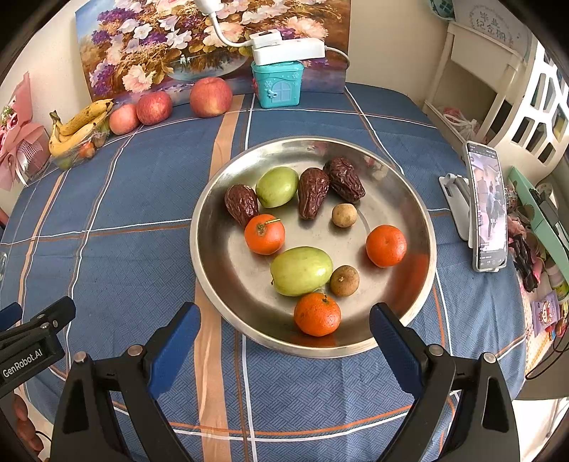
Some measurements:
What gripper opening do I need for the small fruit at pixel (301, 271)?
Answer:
The breadth of the small fruit at pixel (301, 271) is about 4.8 cm.
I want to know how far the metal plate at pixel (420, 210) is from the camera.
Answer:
From where the picture was taken, the metal plate at pixel (420, 210) is about 19.0 cm away.
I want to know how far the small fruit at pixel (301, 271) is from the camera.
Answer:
Relative to the camera, the small fruit at pixel (301, 271) sits at a depth of 15.9 cm.
